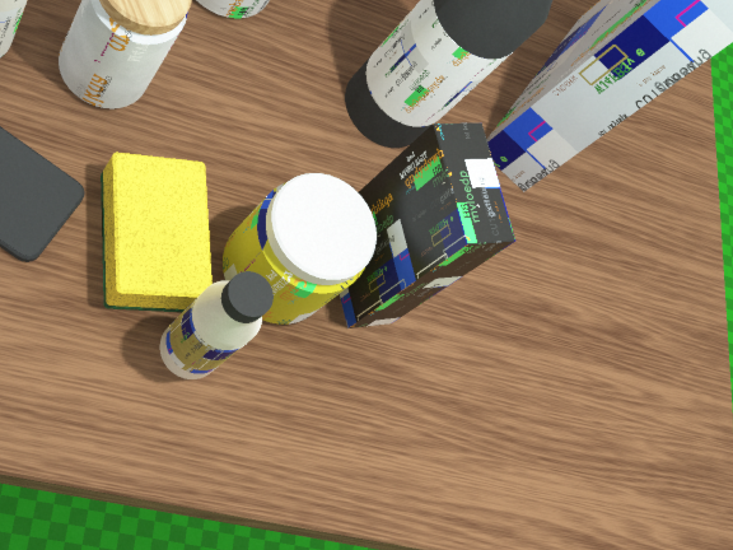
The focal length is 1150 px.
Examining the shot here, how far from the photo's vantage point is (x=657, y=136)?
110.6 cm

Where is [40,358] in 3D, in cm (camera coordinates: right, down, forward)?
(-21.7, 5.5, 76.5)

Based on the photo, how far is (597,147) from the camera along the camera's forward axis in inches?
41.94

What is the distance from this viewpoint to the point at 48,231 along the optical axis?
31.09 inches

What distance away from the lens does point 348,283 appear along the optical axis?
0.801 m

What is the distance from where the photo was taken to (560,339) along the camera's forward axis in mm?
968

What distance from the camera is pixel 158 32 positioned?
0.763 metres

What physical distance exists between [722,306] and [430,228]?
0.418m

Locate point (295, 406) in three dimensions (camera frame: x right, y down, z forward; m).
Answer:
(-0.051, 0.096, 0.837)

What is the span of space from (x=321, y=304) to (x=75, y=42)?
0.824ft

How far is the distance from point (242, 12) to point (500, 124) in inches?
9.68

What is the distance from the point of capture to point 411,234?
78.8cm

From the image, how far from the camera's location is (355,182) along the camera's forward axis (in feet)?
3.049

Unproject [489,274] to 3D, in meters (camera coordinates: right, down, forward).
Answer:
(0.102, -0.001, 0.958)

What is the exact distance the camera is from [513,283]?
3.170 ft
